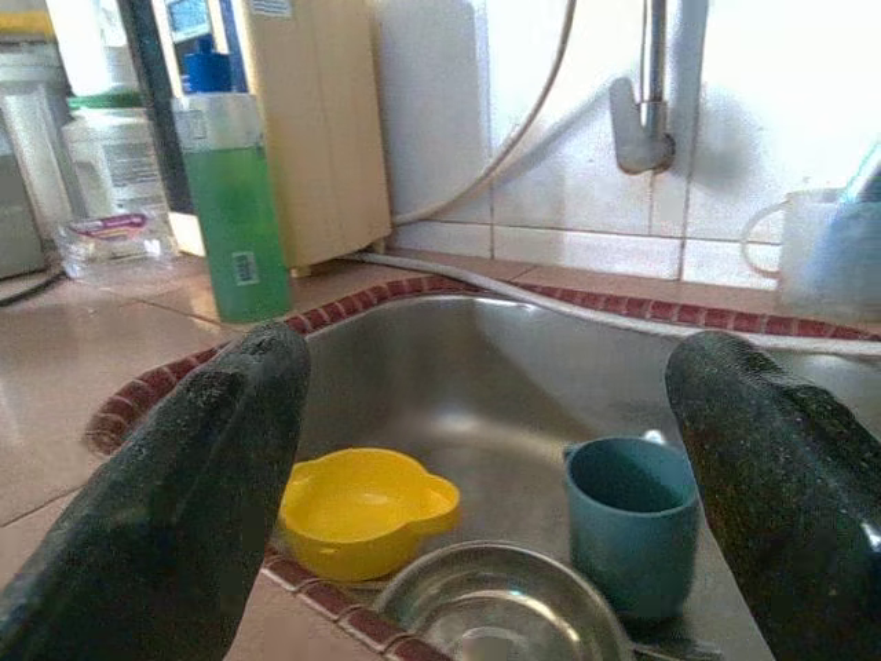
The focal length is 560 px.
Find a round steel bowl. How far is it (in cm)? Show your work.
Position in the image: (504, 607)
Endpoints: (376, 601), (604, 601)
Apparent size = 604 − 376 = 228 px
Physical size ≈ 13.6 cm
Distance = focal length × physical size ÷ apparent size = 560 × 13.6 ÷ 228 = 33.4 cm
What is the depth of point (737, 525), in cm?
8.0
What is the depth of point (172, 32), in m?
0.502
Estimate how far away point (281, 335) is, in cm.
9.4
